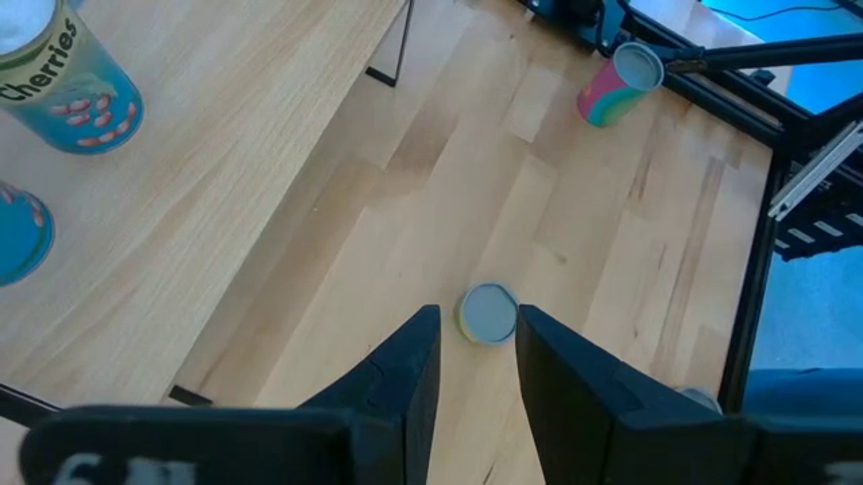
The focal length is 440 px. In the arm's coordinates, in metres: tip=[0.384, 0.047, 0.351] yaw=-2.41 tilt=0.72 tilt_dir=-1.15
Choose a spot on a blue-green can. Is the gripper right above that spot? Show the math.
Blue-green can: pixel (70, 81)
Going straight down, the gripper lands at: (355, 380)
Gap right in the image ≈ -0.185 m
Gap up in the image ≈ 0.149 m
Image right, in the arm's axes = (cos(yaw), sin(yaw)) = (cos(-2.41), sin(-2.41)) = (-0.744, -0.668)
Image up, in the arm's axes = (-sin(yaw), cos(yaw)) = (0.668, -0.744)
Move = gap right × image right + gap up × image up = -0.185 × (-0.744, -0.668) + 0.149 × (0.668, -0.744) = (0.237, 0.013) m
New position = tip + move = (0.384, 0.047) + (0.237, 0.013) = (0.621, 0.060) m
Length of the move = √(0.237² + 0.013²) = 0.237 m
Lined up (within 0.02 m)? 0.237 ≥ 0.02, so no
